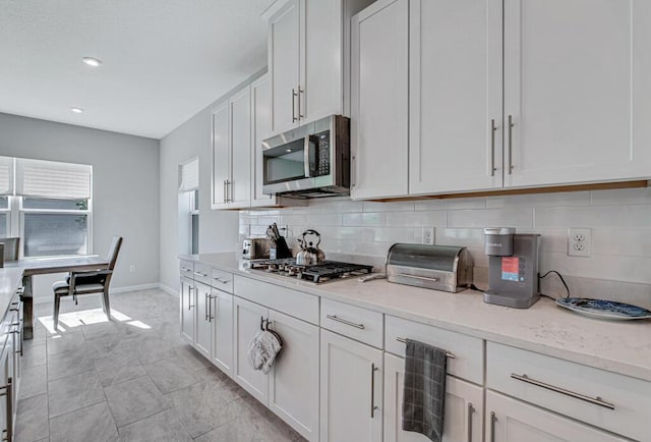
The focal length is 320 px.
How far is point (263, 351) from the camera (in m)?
1.89
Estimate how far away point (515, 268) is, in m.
1.31
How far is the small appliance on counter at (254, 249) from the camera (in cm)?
292.8
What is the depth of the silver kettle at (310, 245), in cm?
214.3
